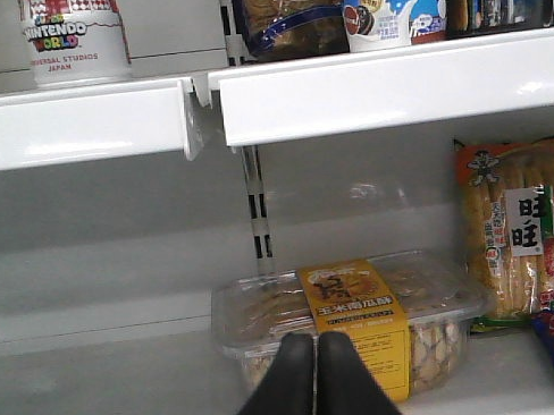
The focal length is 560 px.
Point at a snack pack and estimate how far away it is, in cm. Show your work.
Position in the image: (521, 240)
Opposite edges: (515, 142), (535, 311)
Span in pixels = √((535 - 515)² + (311 - 142)²) = 170 px
Physical span ≈ 17.8 cm
Distance = focal length · physical span / span in pixels = 560 · 17.8 / 170 = 58.6 cm
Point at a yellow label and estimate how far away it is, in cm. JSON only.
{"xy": [352, 302], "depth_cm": 48.0}
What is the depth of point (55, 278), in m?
0.647
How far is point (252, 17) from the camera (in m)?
0.478
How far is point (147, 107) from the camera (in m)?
0.252
